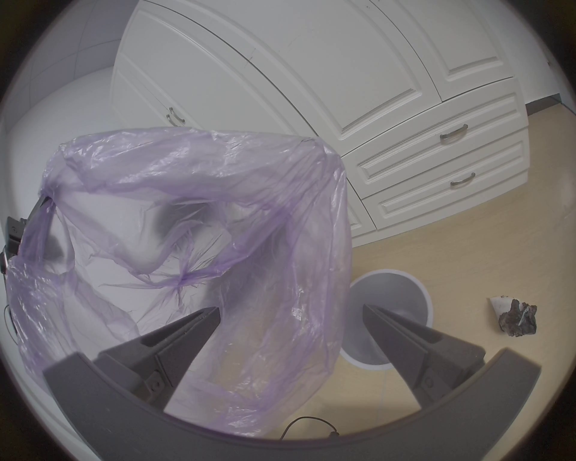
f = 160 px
### What is the distance between the spot at pixel (289, 125) and the spot at pixel (312, 110), measured point to point in metres?
0.090

### depth of the spot at pixel (312, 110)
I need it in metres.
0.403

### Which one is closer up, the spot at pixel (234, 105) or the spot at pixel (382, 287)?
spot at pixel (382, 287)

### The spot at pixel (381, 270): more than 0.16 metres from the lens or not? (yes/no)
Yes

### What's the length of the vector from the spot at pixel (234, 105) to the spot at pixel (370, 143) in metres?
0.482

